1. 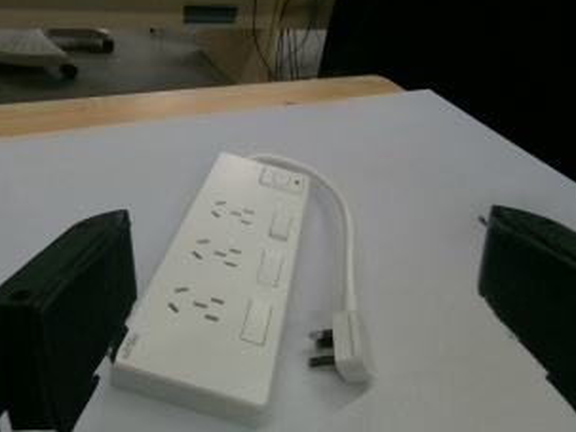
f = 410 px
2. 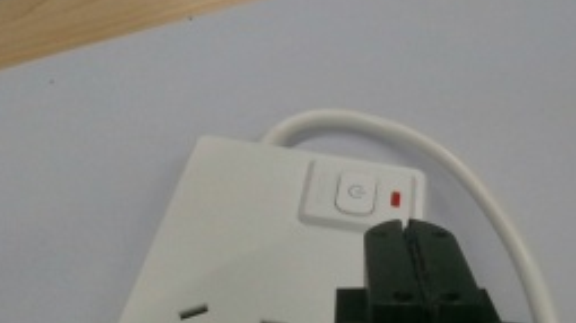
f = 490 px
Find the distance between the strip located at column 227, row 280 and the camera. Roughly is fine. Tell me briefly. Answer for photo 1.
11 inches or so.

